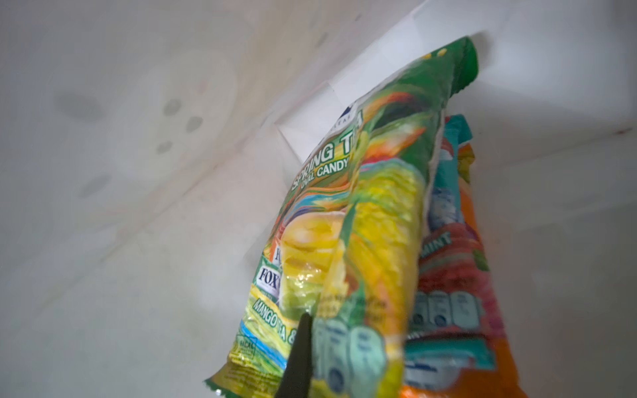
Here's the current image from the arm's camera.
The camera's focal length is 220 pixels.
**Question:** Say the depth of pixel (274, 325). Roughly is fine.
**Answer:** 109 mm

**Question:** Which of the two, pixel (546, 365) or pixel (361, 272), is further from the camera?
**Answer:** pixel (546, 365)

**Question:** Distance of pixel (510, 265) from the lens? Roughly is fine.
**Answer:** 139 mm

**Question:** how far is pixel (274, 325) from pixel (244, 209) in real life
Roughly is fine.
**Answer:** 85 mm

**Question:** what depth is pixel (558, 259) at
Roughly is fine.
**Answer:** 125 mm

**Question:** What distance is there between pixel (279, 376) and pixel (361, 272)? Roughly is fine.
**Answer:** 70 mm

**Question:** distance pixel (510, 265) and pixel (546, 365)
Roughly is fine.
**Answer:** 49 mm

